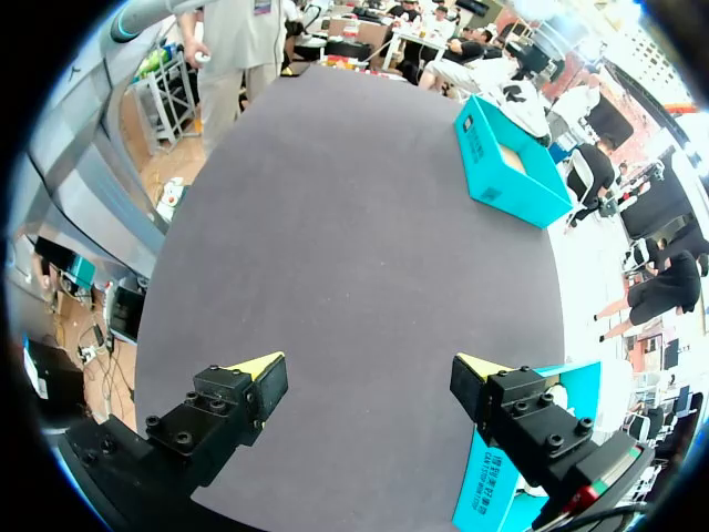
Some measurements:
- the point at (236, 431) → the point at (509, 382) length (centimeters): 9.6
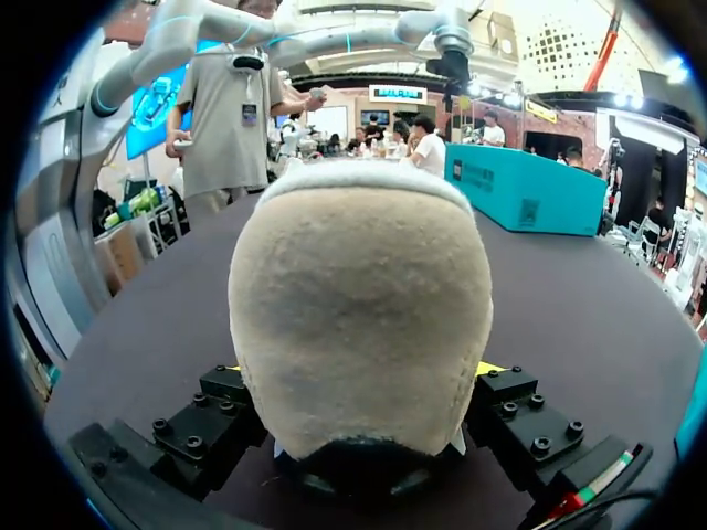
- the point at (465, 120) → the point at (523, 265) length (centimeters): 626.1
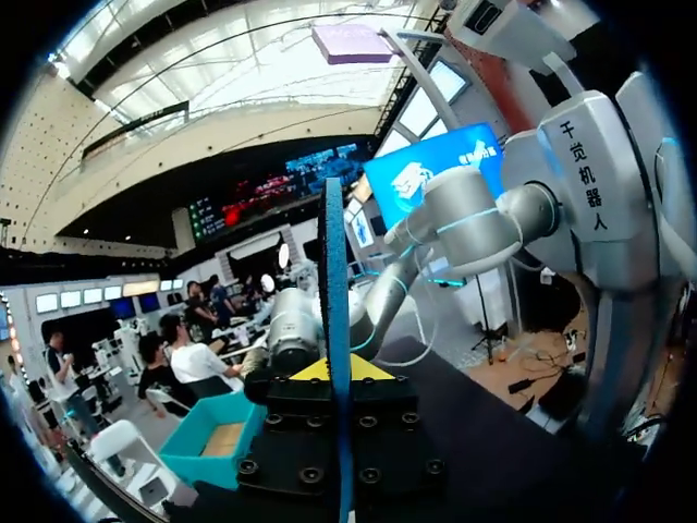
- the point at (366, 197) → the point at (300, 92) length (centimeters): 370.8
